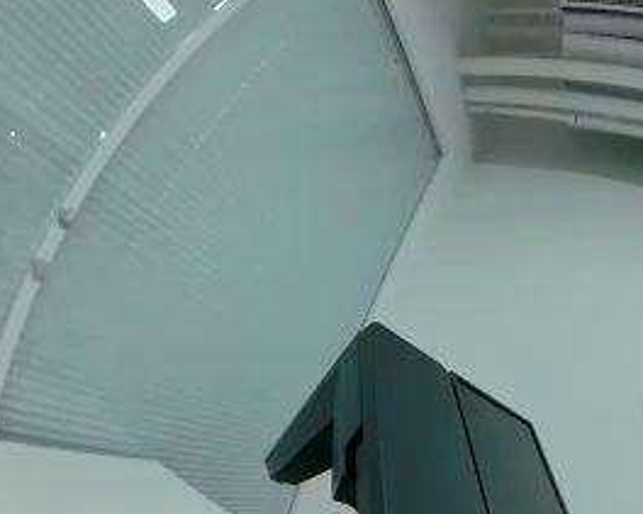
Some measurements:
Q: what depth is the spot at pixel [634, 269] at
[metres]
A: 1.196 metres
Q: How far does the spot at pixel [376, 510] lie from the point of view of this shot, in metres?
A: 0.078 metres
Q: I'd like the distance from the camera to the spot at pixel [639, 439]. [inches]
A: 32.2 inches
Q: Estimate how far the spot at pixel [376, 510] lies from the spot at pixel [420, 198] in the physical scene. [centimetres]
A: 170.0 centimetres
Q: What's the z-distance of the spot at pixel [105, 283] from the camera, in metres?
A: 0.779 metres
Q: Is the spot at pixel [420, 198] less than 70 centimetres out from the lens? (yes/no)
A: no
